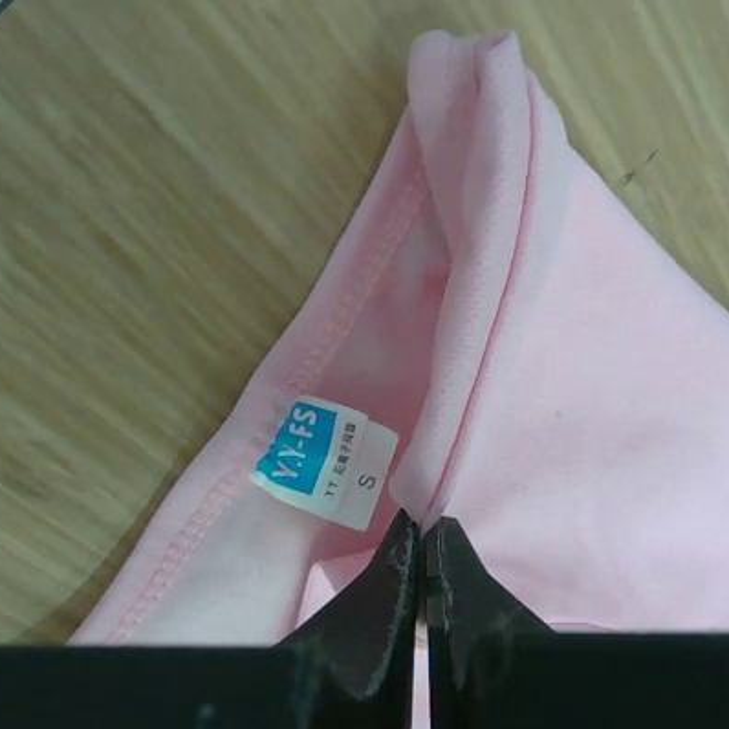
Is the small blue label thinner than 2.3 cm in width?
yes
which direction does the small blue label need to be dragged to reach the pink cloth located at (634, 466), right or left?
right
